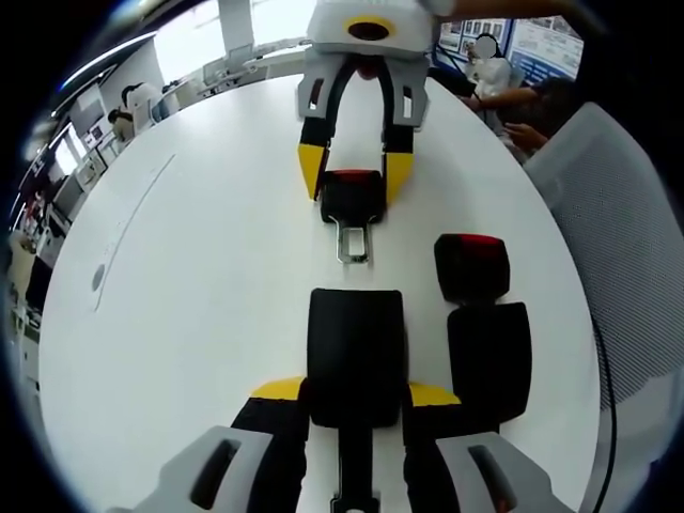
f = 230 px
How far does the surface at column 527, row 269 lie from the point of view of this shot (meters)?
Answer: 0.162 meters.
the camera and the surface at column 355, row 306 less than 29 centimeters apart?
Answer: Yes.
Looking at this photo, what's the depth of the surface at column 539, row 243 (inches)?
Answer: 6.9 inches.
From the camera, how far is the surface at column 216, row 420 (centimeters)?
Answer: 11.1 centimeters.
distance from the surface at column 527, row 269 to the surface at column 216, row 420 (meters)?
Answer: 0.280 meters.
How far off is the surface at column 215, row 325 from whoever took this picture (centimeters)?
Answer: 14.3 centimeters.
